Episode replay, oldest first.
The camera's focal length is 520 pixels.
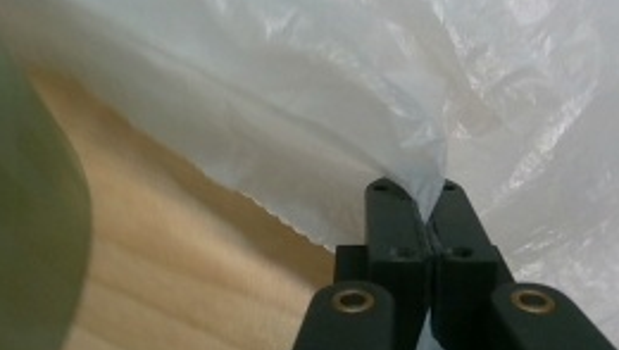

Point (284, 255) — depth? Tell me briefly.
130 mm from the camera.

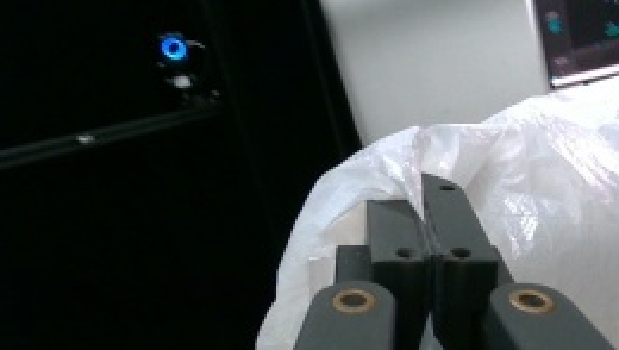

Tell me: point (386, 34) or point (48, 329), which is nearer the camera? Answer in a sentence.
That would be point (48, 329).

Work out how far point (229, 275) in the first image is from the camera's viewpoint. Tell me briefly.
Maybe 129 mm.

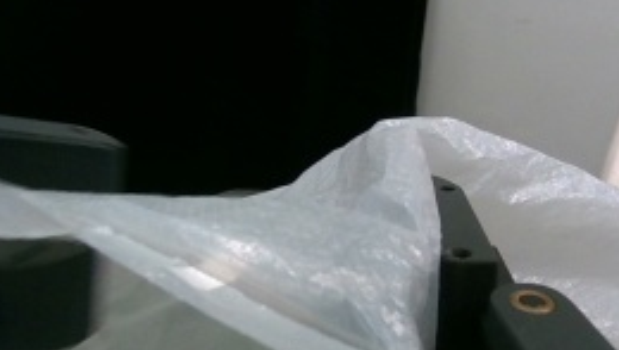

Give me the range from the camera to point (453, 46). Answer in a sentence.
Its depth is about 1796 mm.

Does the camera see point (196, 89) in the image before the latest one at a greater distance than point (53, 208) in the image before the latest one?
yes

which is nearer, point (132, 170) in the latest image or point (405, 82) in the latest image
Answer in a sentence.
It looks like point (132, 170) in the latest image is nearer.

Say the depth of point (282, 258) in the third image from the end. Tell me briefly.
Close to 129 mm.

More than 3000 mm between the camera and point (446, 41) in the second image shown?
no

